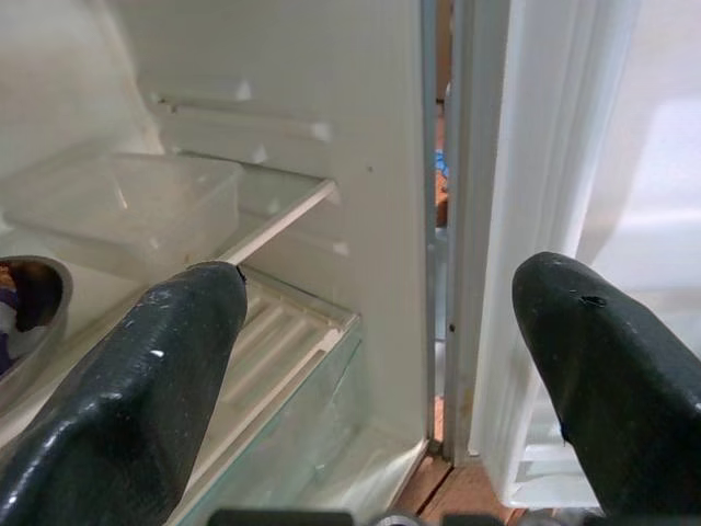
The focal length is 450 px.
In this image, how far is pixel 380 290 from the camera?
48.0cm

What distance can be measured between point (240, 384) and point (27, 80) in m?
0.350

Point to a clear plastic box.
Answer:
[131,198]

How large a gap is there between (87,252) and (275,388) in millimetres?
210

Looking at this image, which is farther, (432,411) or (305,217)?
(432,411)

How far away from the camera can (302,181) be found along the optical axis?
433mm

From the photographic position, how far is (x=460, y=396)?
0.524m

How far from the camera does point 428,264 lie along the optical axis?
1.382ft

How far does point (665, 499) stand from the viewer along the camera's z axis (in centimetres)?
6.0

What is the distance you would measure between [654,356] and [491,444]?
50.5 cm

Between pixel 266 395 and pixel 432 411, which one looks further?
pixel 432 411

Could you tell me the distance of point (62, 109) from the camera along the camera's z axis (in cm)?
44.8

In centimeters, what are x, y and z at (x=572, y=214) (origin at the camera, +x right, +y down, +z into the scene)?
(12.6, -2.7, 25.4)

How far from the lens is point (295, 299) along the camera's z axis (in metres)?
0.528

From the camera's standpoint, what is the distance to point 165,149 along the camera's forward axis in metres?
0.523

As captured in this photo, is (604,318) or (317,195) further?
(317,195)

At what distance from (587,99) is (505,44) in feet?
0.248

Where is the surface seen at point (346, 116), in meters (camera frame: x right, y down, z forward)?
(-0.005, -0.118, 0.365)
